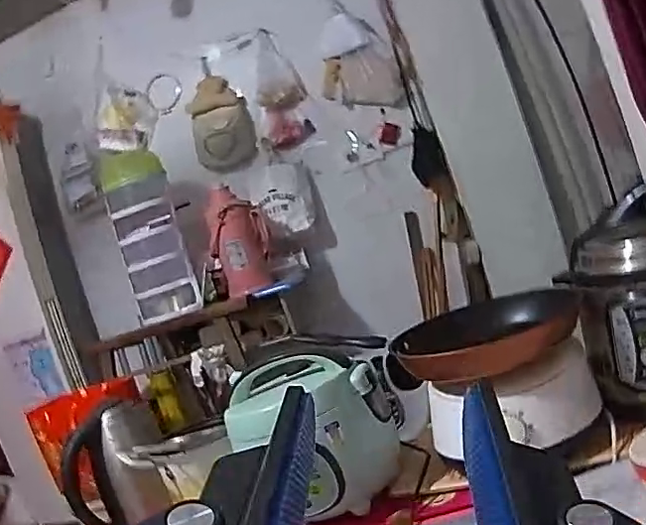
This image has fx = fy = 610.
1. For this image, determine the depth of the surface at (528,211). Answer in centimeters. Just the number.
205.2
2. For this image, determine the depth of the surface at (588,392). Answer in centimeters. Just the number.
68.8
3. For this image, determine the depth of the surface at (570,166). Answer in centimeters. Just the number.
206.8
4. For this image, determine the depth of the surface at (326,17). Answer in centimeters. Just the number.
226.1
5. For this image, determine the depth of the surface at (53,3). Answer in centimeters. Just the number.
235.7
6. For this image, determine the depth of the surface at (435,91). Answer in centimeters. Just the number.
206.5
